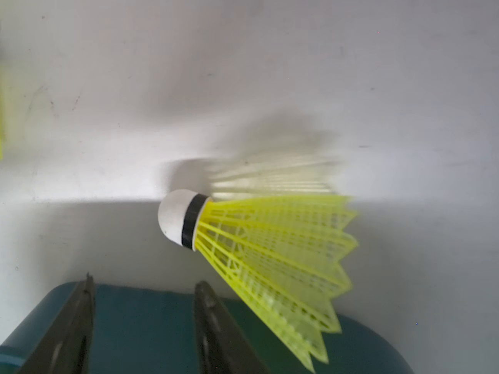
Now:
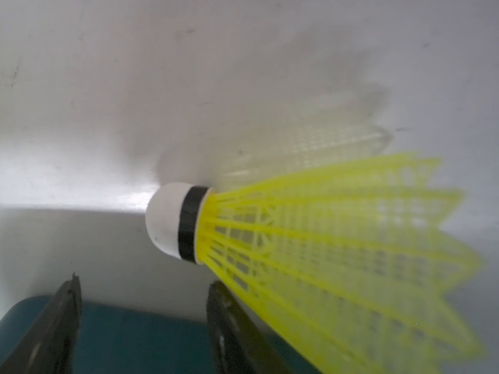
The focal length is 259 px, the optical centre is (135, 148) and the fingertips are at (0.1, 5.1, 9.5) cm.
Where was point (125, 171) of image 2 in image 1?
[152, 175]
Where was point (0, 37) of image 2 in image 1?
[69, 75]
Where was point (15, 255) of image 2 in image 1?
[56, 248]
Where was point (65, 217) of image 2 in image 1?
[102, 213]
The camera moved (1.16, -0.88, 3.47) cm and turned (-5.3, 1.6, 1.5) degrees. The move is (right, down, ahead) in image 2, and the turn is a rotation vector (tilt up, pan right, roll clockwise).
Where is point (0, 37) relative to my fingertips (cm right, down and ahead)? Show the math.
In image 1: (69, 75)
Lens distortion: small
With the camera's turn undone = (69, 75) rotated by (5.3, -1.6, -1.5) degrees = (57, 50)
Parallax in x = 57 − 0 = 57 px
Pixels from centre = 57 − 135 = -78 px
Depth = (focal length × move right − pixels from centre × move ahead) / parallax = (259 × 1.16 − (-78) × 3.47) / 57 = (300.44 − (-270.66)) / 57 = 571.1 / 57 = 10.0 cm
Right of the camera ≈ -5.2 cm
Down from the camera ≈ -4.0 cm
Offset = (right, down, depth) − fingertips = (-5.2, -4.0, 10.0) − (0.1, 5.1, 9.5) = (-5.3, -9.1, 0.5) cm
Between the fingers? no
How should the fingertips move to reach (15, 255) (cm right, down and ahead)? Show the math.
In image 1: (56, 248)
Lens distortion: small
With the camera's turn undone = (56, 248) rotated by (5.3, -1.6, -1.5) degrees = (53, 224)
Parallax in x = 53 − 15 = 38 px
Pixels from centre = 53 − 135 = -82 px
Depth = (focal length × move right − pixels from centre × move ahead) / parallax = (259 × 1.16 − (-82) × 3.47) / 38 = (300.44 − (-284.54)) / 38 = 584.98 / 38 = 15.4 cm
Right of the camera ≈ -7.2 cm
Down from the camera ≈ 6.0 cm
Offset = (right, down, depth) − fingertips = (-7.2, 6.0, 15.4) − (0.1, 5.1, 9.5) = (-7.3, 0.9, 5.9) cm
Between the fingers? no
